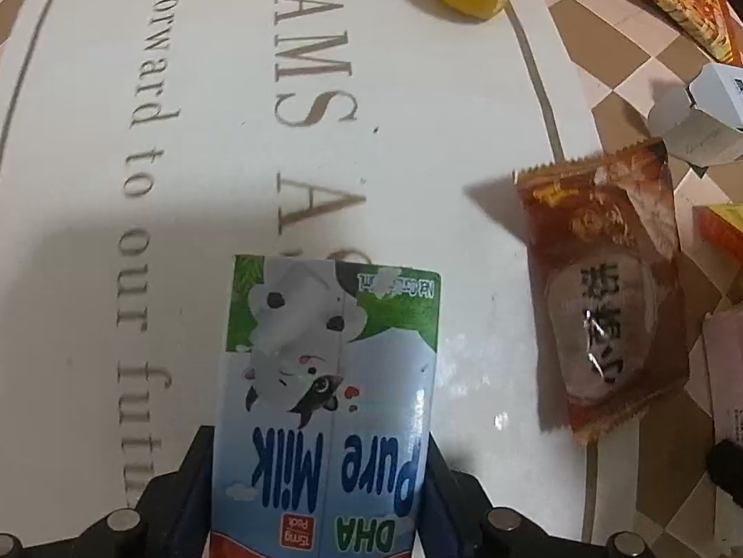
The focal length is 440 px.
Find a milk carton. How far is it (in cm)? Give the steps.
Location: (326, 429)
Edges: (215, 427), (428, 447)
Span in the image = sqrt((428 - 215)**2 + (447 - 427)**2) = 214 px
True span ~ 4.6 cm
Distance from the camera = focal length * true span / span in the image = 440 * 4.6 / 214 = 9.5 cm
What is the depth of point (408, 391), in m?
0.090
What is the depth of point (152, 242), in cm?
13.1
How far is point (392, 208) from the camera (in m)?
0.128
